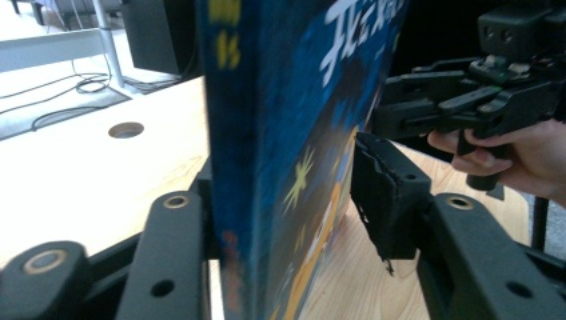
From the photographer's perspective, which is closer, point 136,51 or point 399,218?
point 399,218

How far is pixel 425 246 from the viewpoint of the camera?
7.5 cm

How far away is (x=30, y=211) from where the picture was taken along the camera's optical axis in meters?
0.30

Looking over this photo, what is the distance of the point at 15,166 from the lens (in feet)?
1.15

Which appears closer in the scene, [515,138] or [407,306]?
[515,138]

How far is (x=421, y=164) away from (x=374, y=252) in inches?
7.41

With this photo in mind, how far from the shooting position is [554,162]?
229 mm

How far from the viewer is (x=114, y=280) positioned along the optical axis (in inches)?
2.39

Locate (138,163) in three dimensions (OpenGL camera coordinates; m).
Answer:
(-0.186, -0.004, -0.372)

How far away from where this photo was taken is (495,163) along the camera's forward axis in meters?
0.24

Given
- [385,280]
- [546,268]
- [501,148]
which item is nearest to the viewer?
[546,268]

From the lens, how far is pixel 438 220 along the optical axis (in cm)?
6.7

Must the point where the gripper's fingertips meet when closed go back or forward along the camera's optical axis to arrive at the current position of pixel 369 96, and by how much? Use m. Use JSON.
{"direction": "forward", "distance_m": 0.047}

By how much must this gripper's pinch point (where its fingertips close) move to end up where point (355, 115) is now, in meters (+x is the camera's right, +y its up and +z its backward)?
(0.025, 0.023, -0.026)

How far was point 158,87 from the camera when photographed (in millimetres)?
1948

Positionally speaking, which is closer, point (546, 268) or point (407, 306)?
point (546, 268)

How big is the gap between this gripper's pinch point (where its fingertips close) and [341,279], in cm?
19.2

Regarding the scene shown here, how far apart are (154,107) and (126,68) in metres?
1.87

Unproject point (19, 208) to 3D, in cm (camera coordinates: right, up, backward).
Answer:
(-27.4, -5.0, -29.9)

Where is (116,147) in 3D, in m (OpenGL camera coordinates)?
(-0.229, 0.018, -0.397)

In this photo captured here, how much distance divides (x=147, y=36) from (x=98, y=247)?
5.962ft

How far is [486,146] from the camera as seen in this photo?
21.9 centimetres

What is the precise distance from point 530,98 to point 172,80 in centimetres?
215.0

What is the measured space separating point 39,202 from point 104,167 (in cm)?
7.4

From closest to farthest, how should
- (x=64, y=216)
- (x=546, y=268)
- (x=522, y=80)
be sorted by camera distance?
(x=546, y=268)
(x=522, y=80)
(x=64, y=216)

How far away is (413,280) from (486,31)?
22.4 cm

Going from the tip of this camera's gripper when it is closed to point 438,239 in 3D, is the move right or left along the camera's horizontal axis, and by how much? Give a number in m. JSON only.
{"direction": "right", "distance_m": 0.026}
